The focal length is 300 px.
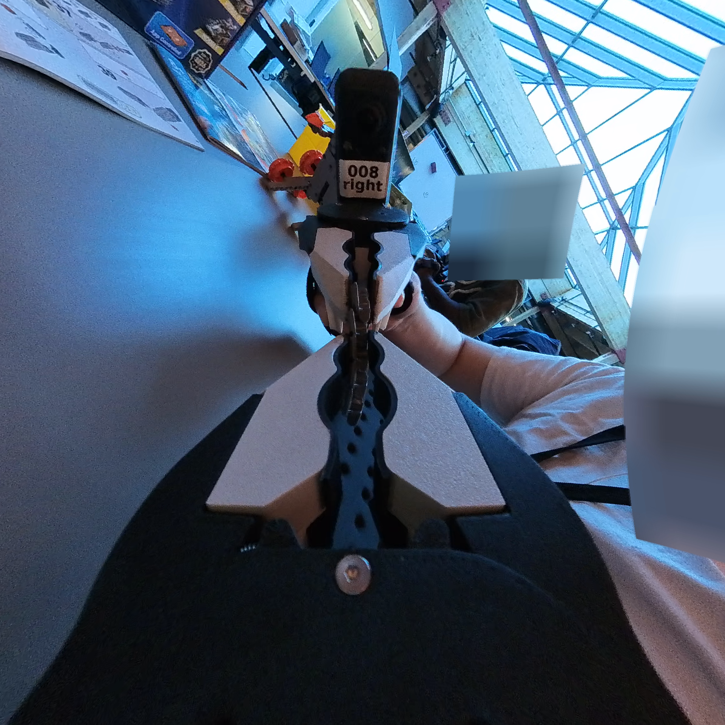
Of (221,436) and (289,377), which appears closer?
(221,436)

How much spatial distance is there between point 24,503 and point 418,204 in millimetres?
4272

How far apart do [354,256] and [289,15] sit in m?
3.39

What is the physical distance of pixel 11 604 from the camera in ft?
0.27

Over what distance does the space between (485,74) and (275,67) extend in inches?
138.72

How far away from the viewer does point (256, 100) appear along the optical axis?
0.61 metres

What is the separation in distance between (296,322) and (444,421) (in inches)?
9.10

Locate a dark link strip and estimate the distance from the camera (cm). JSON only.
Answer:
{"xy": [359, 376], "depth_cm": 14.2}

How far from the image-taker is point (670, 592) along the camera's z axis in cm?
18.8

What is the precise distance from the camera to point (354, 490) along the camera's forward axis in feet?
0.64

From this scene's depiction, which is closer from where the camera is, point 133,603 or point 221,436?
point 133,603

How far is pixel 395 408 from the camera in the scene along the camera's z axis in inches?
3.51

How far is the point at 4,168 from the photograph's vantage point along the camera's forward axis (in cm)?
13.9

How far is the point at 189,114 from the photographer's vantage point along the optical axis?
33.0cm

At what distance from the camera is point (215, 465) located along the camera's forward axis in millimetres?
73

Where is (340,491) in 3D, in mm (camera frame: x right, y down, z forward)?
(-13, 75, 177)

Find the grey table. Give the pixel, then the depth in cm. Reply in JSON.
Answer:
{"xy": [118, 313], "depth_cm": 14.8}

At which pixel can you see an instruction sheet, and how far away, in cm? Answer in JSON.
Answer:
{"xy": [98, 67], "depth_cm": 23.4}

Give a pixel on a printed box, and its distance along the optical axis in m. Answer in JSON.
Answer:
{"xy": [208, 29], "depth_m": 0.360}

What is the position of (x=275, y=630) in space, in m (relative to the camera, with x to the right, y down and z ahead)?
(-0.013, 0.039, 0.044)

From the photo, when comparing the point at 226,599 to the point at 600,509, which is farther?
the point at 600,509
